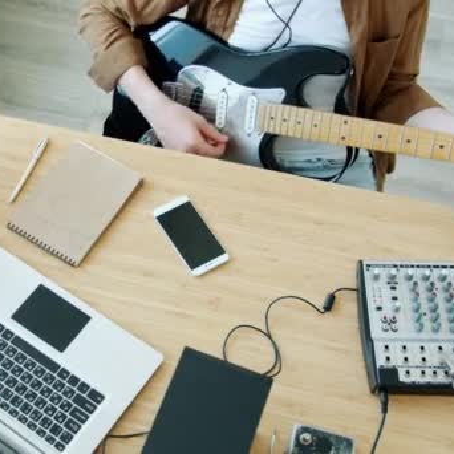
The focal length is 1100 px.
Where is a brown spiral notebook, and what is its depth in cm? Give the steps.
Location: (75, 203)
Edges: (31, 240), (121, 163)
Size in the image = sqrt((121 - 31)**2 + (240 - 163)**2) = 118 px
True size ~ 19.9 cm
Depth = focal length * true size / size in the image = 1100 * 19.9 / 118 = 185.5 cm
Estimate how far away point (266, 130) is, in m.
1.98
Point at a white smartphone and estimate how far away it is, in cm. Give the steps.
Location: (190, 236)
Edges: (166, 203), (214, 267)
Size in the image = sqrt((214 - 166)**2 + (267 - 203)**2) = 80 px
True size ~ 13.2 cm
Depth = focal length * true size / size in the image = 1100 * 13.2 / 80 = 181.5 cm
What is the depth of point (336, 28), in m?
2.00
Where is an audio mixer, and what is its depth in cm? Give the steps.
Location: (420, 325)
Edges: (390, 262), (450, 393)
Size in the image = sqrt((450 - 390)**2 + (393 - 262)**2) = 144 px
True size ~ 22.6 cm
Depth = focal length * true size / size in the image = 1100 * 22.6 / 144 = 172.6 cm
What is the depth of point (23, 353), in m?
1.72
